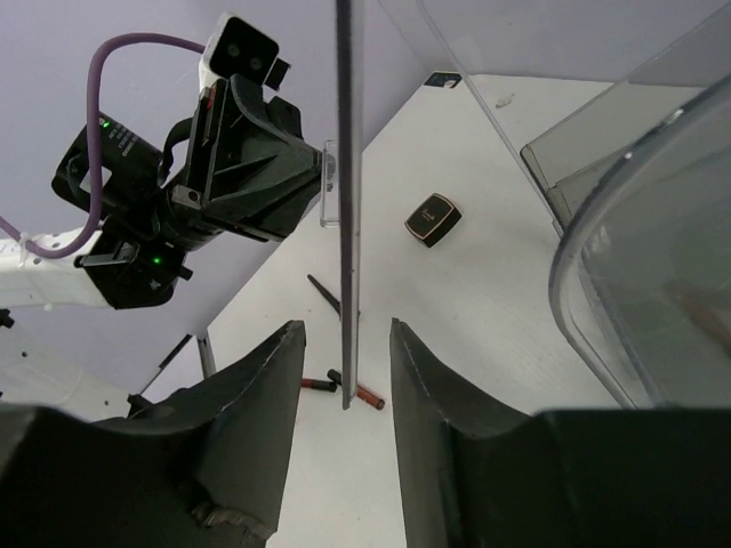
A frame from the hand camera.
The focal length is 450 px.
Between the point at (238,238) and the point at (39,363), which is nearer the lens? The point at (39,363) is nearer.
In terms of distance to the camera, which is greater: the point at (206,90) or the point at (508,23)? The point at (508,23), by depth.
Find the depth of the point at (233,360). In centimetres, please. Approximately 77.9 centimetres.
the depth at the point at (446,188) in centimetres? The depth is 65.4 centimetres.
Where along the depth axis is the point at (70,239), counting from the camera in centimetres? 38.5 centimetres.
